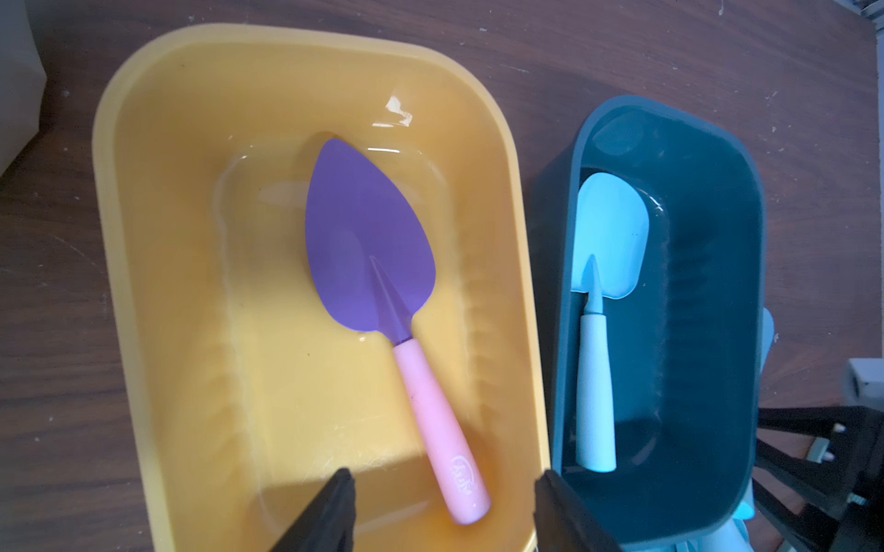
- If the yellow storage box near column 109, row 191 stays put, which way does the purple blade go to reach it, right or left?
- left
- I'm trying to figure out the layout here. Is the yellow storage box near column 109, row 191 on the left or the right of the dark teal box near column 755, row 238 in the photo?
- left
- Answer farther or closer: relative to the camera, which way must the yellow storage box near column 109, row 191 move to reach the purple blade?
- farther
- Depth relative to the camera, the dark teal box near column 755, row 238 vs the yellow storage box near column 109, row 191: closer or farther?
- farther
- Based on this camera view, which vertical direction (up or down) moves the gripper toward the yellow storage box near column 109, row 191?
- up
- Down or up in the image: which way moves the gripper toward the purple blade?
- up
